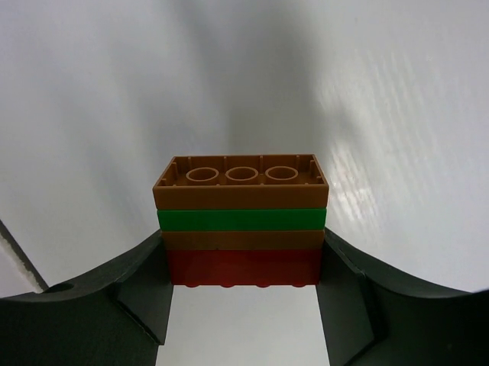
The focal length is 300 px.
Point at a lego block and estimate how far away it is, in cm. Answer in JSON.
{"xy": [258, 181], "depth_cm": 11.8}
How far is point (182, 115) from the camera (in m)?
0.180
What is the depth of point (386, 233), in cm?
18.9
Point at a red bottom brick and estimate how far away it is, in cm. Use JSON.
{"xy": [226, 268], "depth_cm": 12.3}
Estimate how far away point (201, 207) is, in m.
0.111
